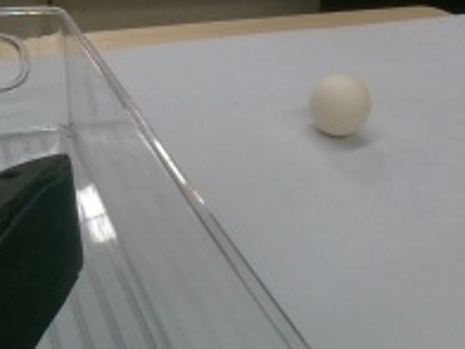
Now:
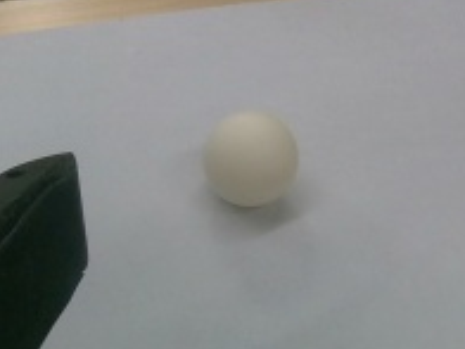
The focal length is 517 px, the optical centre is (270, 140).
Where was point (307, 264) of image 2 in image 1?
[380, 167]
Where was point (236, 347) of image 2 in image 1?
[345, 200]
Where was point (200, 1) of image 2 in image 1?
[268, 32]
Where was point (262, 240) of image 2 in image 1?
[349, 155]
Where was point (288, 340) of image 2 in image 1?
[375, 199]
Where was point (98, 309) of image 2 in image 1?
[259, 181]
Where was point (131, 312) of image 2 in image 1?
[279, 183]
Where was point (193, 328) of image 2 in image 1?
[318, 191]
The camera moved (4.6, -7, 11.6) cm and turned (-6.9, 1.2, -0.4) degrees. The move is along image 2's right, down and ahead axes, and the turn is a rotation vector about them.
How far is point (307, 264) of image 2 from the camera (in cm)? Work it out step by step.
Match in image 1: (380, 167)
Lens distortion: small
With the camera's turn undone = (380, 167) rotated by (6.9, -1.2, 0.4) degrees = (369, 105)
Shift in y = 105 - 264 = -159 px
Pixels from centre = 105 - 140 = -35 px
Depth = (focal length · move down - pixels from centre · move ahead) / shift = (517 · (-7) - (-35) · 11.6) / (-159) = (-3619 - (-406)) / (-159) = -3213 / (-159) = 20.2 cm
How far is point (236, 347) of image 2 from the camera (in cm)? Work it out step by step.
Match in image 1: (345, 200)
Lens distortion: small
With the camera's turn undone = (345, 200) rotated by (6.9, -1.2, 0.4) degrees = (333, 138)
Shift in y = 138 - 347 = -209 px
Pixels from centre = 138 - 140 = -2 px
Depth = (focal length · move down - pixels from centre · move ahead) / shift = (517 · (-7) - (-2) · 11.6) / (-209) = (-3619 - (-23.2)) / (-209) = -3595.8 / (-209) = 17.2 cm
